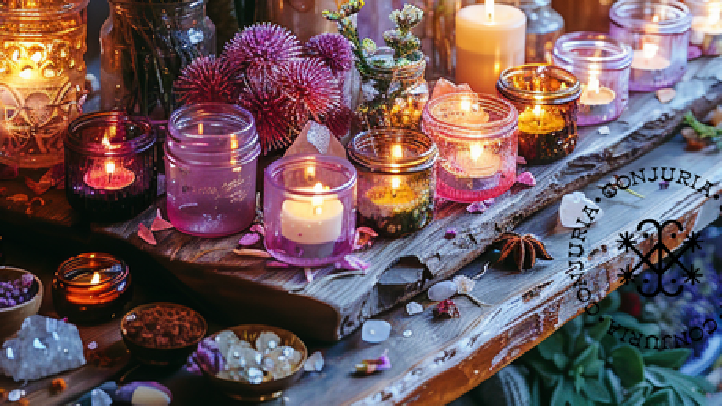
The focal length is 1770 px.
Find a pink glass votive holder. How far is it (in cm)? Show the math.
Pixel: (211, 169)
Endpoints: (209, 236), (213, 104)
Span in the image = √((213 − 209)² + (236 − 104)²) = 132 px
Physical span ≈ 8.8 cm
Depth = focal length × physical span ÷ span in the image = 1770 × 8.8 ÷ 132 = 118.0 cm
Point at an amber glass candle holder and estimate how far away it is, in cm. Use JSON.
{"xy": [32, 65], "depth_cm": 124.5}
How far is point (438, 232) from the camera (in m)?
1.214
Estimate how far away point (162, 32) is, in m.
1.245
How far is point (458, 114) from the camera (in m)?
1.270
